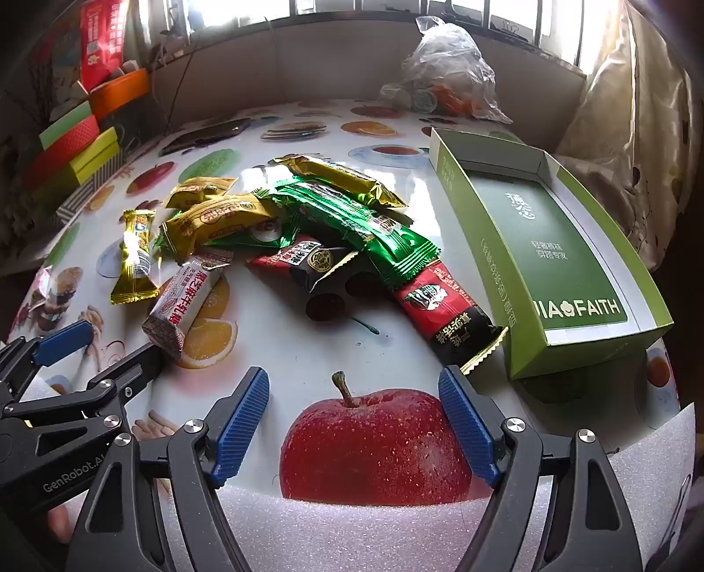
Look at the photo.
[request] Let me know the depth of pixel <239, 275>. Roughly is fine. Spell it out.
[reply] Sixteen centimetres
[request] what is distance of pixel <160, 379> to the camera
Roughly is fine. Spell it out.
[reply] Twelve centimetres
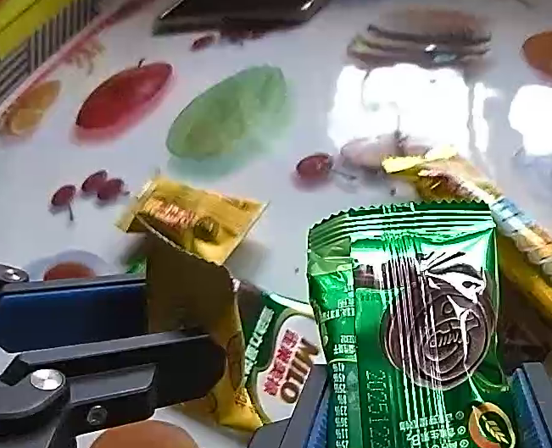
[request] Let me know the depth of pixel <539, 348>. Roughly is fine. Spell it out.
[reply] Sixteen centimetres
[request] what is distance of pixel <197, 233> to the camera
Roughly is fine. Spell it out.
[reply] Twenty-four centimetres
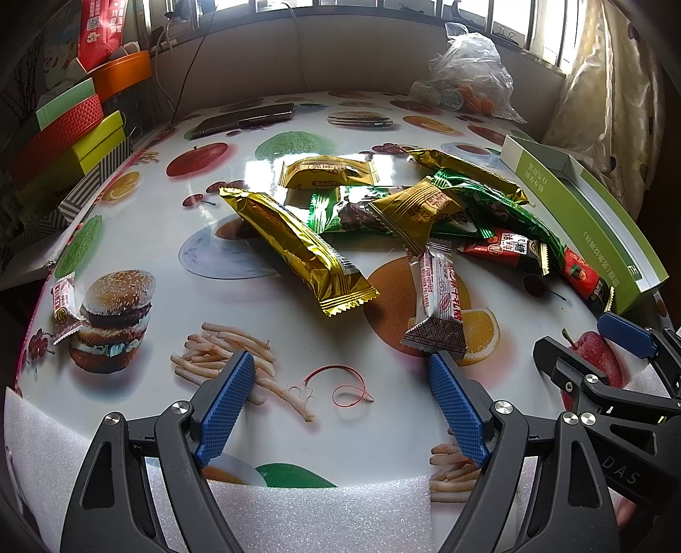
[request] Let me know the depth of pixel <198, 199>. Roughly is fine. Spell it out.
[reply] Twenty centimetres
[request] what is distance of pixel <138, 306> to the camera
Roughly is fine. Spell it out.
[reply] Fourteen centimetres
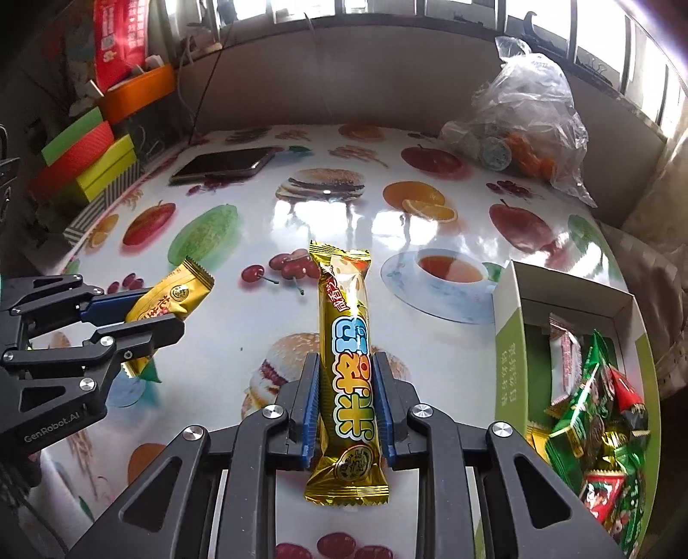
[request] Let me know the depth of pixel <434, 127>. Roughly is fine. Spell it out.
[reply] Thirty-eight centimetres
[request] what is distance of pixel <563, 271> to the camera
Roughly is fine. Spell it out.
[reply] Nineteen centimetres
